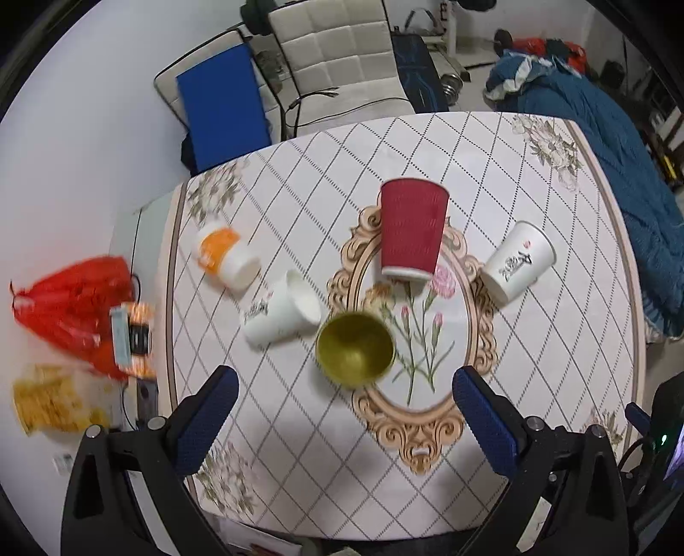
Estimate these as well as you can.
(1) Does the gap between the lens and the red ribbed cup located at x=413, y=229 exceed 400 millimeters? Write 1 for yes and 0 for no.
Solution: 0
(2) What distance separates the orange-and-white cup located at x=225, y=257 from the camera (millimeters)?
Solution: 320
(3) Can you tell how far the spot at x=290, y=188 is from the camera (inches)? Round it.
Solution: 16
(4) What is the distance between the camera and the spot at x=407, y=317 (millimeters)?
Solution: 323
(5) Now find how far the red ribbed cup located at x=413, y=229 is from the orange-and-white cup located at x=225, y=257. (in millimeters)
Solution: 238
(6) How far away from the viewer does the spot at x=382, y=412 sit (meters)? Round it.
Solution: 0.31
